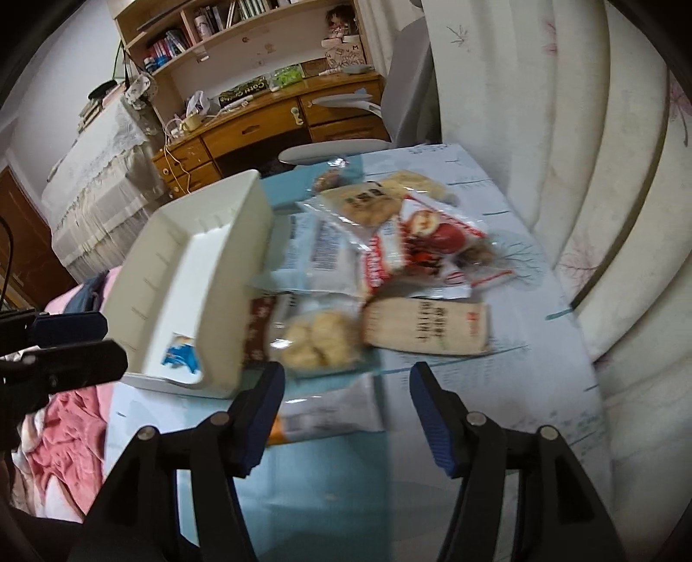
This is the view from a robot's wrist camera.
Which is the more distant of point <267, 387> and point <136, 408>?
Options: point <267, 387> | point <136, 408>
point <136, 408>
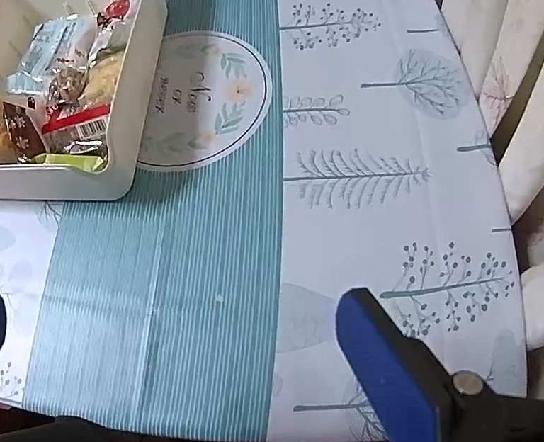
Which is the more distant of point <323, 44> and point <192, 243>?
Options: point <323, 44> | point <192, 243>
point <323, 44>
